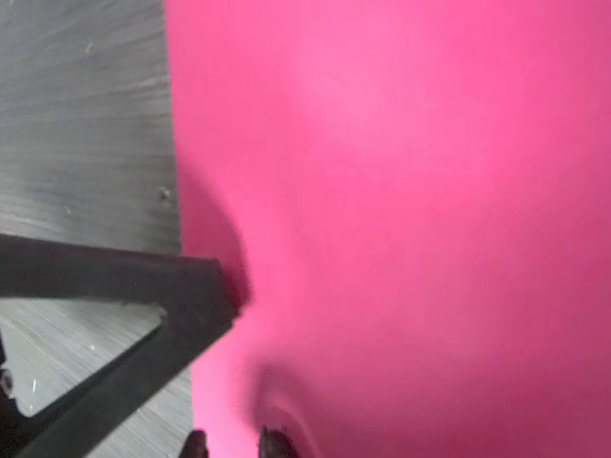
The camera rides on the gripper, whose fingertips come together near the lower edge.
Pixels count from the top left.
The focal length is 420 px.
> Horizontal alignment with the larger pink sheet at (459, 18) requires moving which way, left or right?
With respect to the fingers, the larger pink sheet at (459, 18) is located on the right.
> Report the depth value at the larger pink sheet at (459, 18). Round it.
From the look of it, the larger pink sheet at (459, 18) is 6 cm from the camera.
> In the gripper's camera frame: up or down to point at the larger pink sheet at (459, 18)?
Judging by the wrist camera, the tool tip reaches alignment with the larger pink sheet at (459, 18) by moving up.
